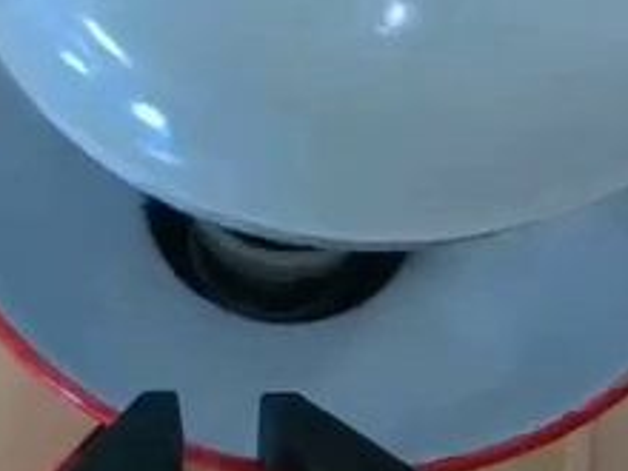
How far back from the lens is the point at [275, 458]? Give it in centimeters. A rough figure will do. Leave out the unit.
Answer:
9
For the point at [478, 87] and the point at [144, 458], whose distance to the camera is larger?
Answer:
point at [478, 87]
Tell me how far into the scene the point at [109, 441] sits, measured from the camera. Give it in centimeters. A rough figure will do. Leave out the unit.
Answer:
9
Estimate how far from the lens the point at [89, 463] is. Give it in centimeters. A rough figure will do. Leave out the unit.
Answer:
8
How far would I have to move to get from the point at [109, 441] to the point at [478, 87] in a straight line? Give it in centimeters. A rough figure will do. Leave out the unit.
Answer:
6
